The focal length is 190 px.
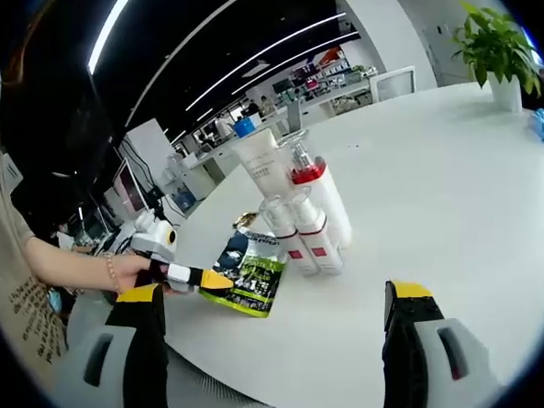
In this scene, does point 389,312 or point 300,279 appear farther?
point 300,279

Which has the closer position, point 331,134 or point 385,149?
point 385,149

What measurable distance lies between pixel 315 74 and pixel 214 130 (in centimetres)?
317.6

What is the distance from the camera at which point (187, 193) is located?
393.2cm

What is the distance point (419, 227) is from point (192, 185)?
4025 millimetres

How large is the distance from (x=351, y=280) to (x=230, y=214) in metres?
0.432

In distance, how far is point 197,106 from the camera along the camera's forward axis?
4.888m

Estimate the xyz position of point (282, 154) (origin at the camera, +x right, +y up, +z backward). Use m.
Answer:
(0.011, 0.057, -0.215)

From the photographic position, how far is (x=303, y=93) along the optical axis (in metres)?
4.427

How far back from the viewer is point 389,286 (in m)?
0.089

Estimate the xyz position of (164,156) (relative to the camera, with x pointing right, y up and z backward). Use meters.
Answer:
(-2.621, 1.153, -4.091)

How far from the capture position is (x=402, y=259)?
0.608 ft

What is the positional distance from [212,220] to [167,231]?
0.320 metres

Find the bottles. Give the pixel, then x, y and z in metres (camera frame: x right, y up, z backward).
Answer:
(307, 211), at (0.035, -0.007, -0.186)

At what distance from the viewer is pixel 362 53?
3541mm

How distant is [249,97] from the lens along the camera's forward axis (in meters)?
5.123

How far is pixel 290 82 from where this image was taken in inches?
174.97

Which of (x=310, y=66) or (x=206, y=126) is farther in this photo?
(x=206, y=126)
